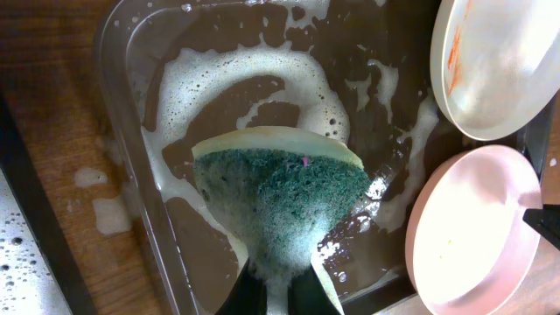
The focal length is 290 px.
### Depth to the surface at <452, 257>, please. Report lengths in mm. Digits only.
321

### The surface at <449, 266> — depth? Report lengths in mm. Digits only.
321

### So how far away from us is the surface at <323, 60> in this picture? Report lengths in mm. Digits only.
210

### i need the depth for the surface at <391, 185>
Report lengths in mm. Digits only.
265

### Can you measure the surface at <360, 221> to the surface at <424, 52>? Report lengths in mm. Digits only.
159

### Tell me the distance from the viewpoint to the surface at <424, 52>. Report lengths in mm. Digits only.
242

